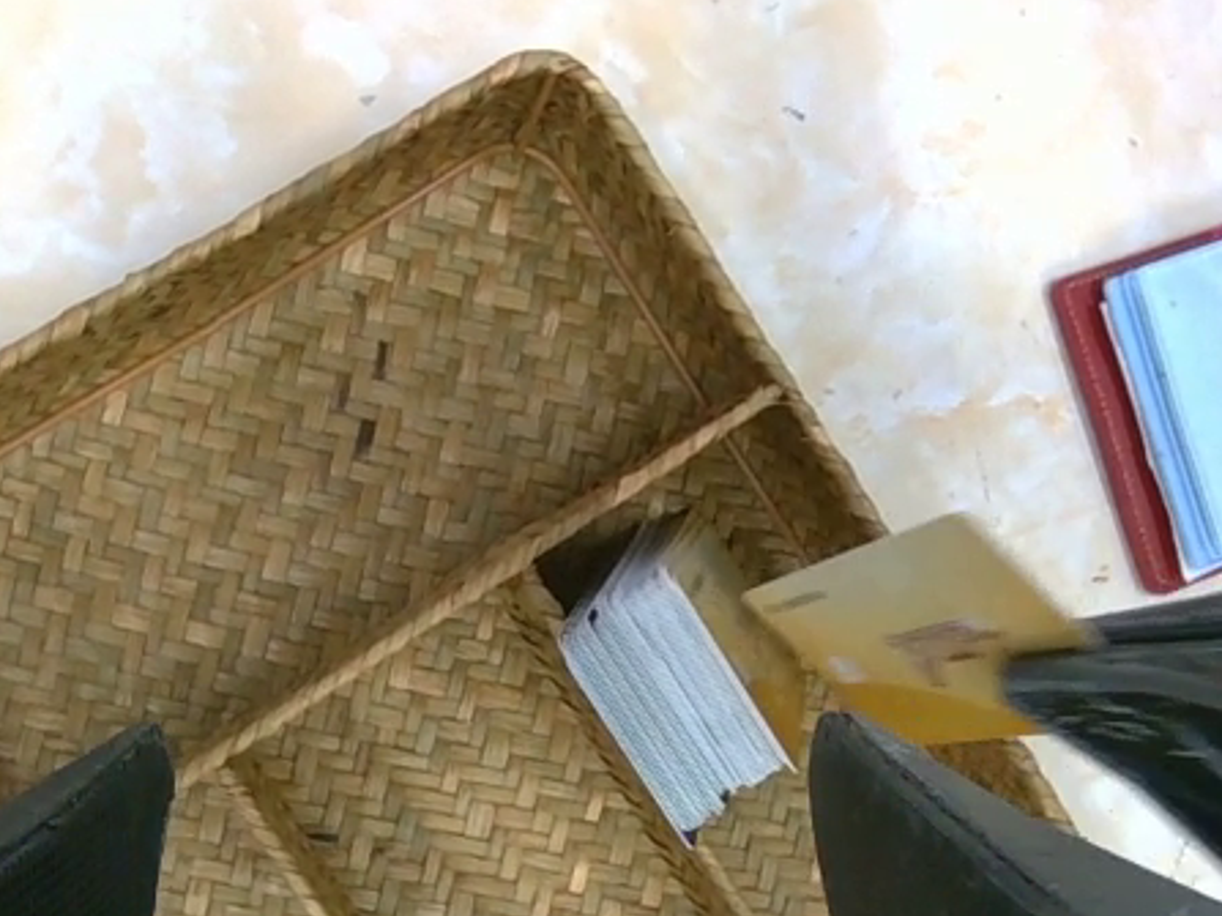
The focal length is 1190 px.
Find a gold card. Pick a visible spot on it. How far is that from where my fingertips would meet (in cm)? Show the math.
Where the fingertips would meet: pixel (498, 744), depth ≈ 14.9 cm
Gold card: pixel (908, 616), depth ≈ 23.9 cm
Forward = object depth − fingertip depth = 23.9 − 14.9 = 9.0 cm
Right of the fingertips ≈ 8.3 cm
Down from the fingertips ≈ -1.4 cm
Distance = √(forward² + right² + down²) = √(9.0² + 8.3² + (-1.4)²) = 12.3 cm
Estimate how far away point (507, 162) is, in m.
0.341
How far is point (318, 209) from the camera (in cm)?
29.4
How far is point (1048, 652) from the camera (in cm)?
21.5
